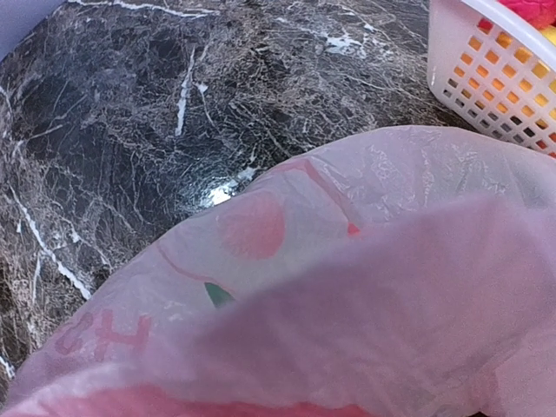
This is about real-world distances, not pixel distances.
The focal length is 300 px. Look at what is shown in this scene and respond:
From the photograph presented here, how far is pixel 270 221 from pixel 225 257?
22 mm

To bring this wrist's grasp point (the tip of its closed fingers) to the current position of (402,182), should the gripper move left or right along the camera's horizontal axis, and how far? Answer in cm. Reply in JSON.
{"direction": "right", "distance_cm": 5.8}

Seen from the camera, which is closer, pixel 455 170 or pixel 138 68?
pixel 455 170

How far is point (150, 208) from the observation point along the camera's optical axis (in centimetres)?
17.6

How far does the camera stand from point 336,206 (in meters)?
0.12

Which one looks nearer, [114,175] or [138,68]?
[114,175]

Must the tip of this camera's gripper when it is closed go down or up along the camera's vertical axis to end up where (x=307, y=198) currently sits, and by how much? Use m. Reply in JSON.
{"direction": "up", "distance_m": 0.056}

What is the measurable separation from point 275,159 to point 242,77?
0.07m

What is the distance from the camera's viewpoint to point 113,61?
223 mm

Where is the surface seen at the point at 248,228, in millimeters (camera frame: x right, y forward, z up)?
(-9, 116, -7)

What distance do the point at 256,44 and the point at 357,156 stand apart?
14.1 centimetres

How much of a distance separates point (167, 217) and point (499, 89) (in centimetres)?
20.1

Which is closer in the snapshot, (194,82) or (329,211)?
(329,211)

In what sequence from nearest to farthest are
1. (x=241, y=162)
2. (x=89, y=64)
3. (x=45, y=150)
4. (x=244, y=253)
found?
1. (x=244, y=253)
2. (x=241, y=162)
3. (x=45, y=150)
4. (x=89, y=64)

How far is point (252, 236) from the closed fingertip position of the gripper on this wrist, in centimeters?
4.7

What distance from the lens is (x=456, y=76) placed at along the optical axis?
13.6 cm

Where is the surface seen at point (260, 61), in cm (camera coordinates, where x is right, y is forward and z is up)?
(-0.7, 20.2, 10.9)

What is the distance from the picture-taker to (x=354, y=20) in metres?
0.21

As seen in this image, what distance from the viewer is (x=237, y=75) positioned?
20.0 cm

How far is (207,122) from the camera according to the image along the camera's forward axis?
0.19 meters

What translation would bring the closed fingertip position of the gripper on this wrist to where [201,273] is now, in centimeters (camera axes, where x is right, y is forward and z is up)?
(-2.6, 1.5, 2.8)

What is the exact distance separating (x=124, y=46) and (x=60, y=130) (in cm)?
9.8

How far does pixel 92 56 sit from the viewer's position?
0.756ft

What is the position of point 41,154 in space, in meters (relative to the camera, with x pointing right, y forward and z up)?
(-0.197, 0.201, 0.047)

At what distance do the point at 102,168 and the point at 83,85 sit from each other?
0.10 meters

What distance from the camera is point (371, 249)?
0.11m

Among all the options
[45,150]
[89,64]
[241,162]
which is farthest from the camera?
[89,64]
